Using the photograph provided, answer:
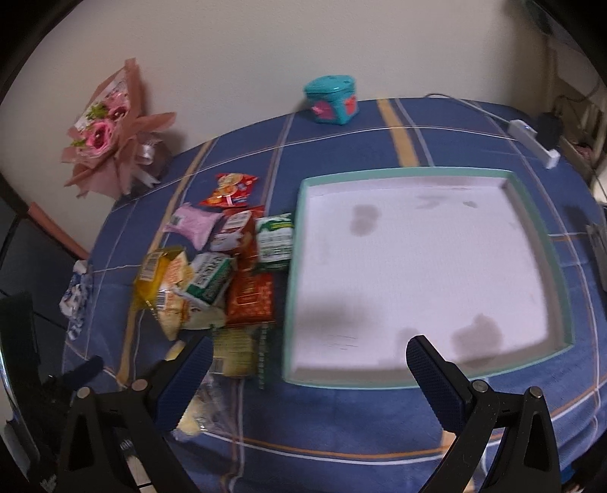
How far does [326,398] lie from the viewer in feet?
0.601

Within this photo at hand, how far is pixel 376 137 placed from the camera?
0.326m

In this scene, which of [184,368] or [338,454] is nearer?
[184,368]

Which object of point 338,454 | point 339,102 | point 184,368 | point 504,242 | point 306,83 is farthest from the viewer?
point 306,83

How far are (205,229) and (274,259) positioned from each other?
0.142 metres

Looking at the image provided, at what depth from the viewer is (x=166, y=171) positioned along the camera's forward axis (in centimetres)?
51.1

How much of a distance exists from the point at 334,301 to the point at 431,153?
0.262 metres

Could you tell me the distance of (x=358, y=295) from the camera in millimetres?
221

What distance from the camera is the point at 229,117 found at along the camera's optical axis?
464 mm

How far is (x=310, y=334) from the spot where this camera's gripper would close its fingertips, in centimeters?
9.1

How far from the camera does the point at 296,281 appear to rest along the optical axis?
0.743 ft

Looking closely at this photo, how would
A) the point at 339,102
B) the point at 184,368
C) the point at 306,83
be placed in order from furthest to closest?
the point at 306,83 → the point at 339,102 → the point at 184,368

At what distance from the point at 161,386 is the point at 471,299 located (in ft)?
0.796

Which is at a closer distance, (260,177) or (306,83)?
(260,177)

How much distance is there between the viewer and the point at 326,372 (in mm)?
195

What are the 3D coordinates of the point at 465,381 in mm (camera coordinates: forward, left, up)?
(62, -57, -41)

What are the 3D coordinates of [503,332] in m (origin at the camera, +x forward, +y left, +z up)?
(0.158, -0.187, -0.063)

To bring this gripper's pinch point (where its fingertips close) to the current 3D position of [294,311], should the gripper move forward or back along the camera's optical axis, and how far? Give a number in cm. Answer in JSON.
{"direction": "forward", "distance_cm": 8.5}

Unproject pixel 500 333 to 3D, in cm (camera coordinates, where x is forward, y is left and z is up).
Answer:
(15.9, -18.4, -6.4)

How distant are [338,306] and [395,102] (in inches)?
17.70

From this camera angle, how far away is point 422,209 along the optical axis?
0.802ft

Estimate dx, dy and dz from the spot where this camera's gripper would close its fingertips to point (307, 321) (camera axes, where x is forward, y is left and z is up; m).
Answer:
(0.094, 0.001, -0.016)

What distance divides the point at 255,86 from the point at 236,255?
41.4cm

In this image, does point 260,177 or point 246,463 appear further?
point 260,177

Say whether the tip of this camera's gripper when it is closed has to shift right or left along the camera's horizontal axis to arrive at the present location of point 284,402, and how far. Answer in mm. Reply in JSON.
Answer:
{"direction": "left", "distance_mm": 23}

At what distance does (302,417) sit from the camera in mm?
180

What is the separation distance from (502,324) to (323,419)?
0.191 m
